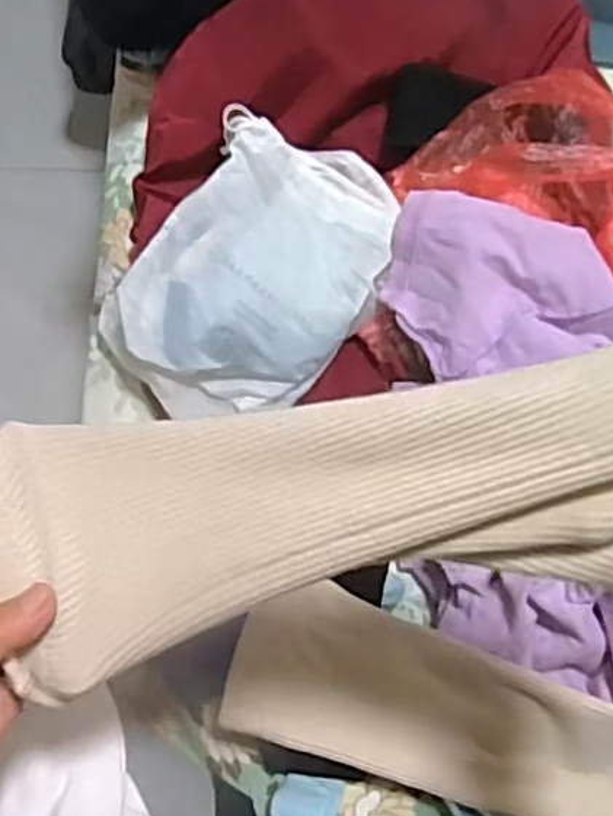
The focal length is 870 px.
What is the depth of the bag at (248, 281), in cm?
64.0
